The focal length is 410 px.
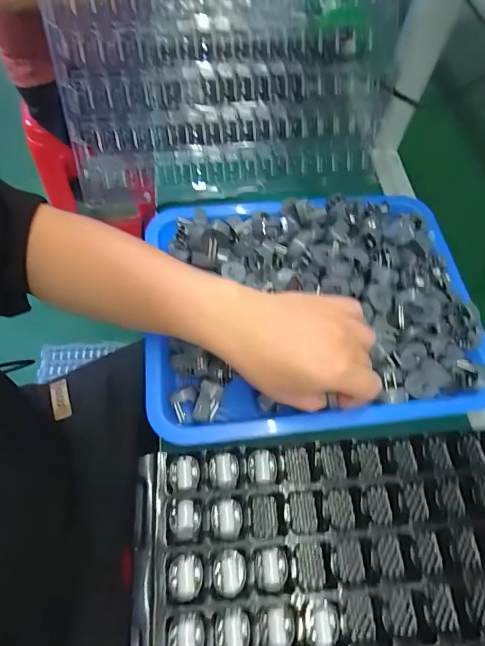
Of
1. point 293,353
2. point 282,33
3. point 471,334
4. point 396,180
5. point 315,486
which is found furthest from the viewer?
point 396,180

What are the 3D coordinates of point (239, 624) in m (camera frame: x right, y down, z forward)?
(-0.002, 0.217, 0.301)

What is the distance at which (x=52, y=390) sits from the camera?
51.1cm

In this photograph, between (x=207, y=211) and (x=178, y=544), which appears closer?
(x=178, y=544)

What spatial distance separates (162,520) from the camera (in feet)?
1.076

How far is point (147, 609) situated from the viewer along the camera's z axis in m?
0.299

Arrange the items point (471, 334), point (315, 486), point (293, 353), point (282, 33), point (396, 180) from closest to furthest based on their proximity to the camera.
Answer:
point (293, 353) < point (315, 486) < point (471, 334) < point (282, 33) < point (396, 180)

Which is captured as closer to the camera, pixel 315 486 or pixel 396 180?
pixel 315 486

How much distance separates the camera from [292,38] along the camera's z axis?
18.67 inches

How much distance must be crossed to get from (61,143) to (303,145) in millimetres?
724

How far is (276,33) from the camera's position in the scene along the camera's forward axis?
0.454 metres

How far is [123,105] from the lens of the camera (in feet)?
1.506

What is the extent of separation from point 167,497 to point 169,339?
143 millimetres

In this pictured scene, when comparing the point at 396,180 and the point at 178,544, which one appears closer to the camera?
the point at 178,544

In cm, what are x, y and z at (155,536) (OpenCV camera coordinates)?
(-6.7, 16.4, 32.2)

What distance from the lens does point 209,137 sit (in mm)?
493

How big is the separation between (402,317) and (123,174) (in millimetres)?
362

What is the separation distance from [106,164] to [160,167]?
63mm

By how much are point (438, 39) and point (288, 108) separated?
252 mm

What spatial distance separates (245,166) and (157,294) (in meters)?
0.262

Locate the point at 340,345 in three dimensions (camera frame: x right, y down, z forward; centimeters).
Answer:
(7.3, 1.6, 30.3)

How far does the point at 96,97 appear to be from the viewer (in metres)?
0.453

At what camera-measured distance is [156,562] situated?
0.314 metres
